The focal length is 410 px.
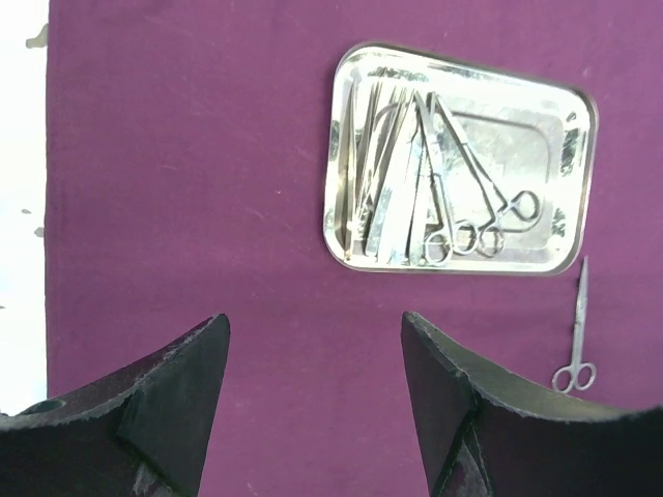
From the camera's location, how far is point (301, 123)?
0.935ft

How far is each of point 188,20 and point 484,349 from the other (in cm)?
34.2

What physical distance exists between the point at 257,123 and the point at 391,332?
0.618 ft

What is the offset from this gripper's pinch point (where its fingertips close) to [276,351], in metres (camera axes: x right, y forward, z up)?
(-0.038, 0.149, -0.049)

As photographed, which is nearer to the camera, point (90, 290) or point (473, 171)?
point (90, 290)

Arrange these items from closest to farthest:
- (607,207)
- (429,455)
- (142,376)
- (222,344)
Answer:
(142,376) < (429,455) < (222,344) < (607,207)

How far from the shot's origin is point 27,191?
238 millimetres

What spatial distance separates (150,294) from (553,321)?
34.9cm

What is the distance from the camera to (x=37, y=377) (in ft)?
0.82

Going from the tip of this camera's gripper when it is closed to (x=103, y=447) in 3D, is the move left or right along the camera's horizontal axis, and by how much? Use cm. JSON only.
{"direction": "left", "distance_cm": 3.0}

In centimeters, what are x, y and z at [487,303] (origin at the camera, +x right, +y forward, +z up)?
(13.0, 35.2, -4.6)

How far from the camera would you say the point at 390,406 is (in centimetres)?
33.4

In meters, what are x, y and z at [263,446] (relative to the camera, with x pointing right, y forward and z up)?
(-0.056, 0.303, -0.147)

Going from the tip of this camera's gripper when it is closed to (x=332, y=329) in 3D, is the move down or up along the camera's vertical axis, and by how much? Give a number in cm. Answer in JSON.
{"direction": "down", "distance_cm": 3.5}

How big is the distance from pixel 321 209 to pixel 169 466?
221mm

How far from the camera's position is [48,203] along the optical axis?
0.24 metres

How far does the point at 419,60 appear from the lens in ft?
1.00

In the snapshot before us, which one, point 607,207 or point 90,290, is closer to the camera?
point 90,290

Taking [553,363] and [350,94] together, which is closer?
[350,94]

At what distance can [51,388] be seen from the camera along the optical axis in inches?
10.00

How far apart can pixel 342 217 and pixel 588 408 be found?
0.795 feet

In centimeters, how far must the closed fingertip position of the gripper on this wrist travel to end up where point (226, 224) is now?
15.1

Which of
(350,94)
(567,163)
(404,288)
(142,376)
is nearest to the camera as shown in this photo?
(142,376)

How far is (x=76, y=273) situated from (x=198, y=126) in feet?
0.40

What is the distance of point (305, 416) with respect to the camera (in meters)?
0.31

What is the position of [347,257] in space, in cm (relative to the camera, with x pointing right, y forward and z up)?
(0.7, 30.4, -0.4)

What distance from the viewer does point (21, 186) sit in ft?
0.78
